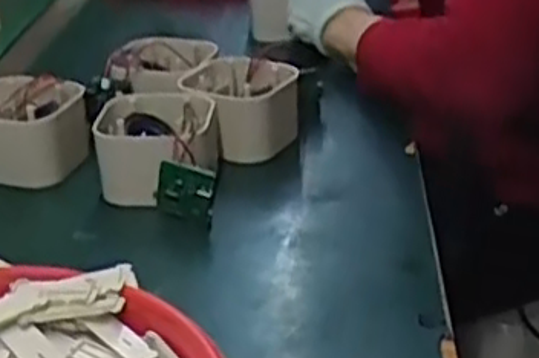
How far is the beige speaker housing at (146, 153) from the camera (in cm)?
71.2
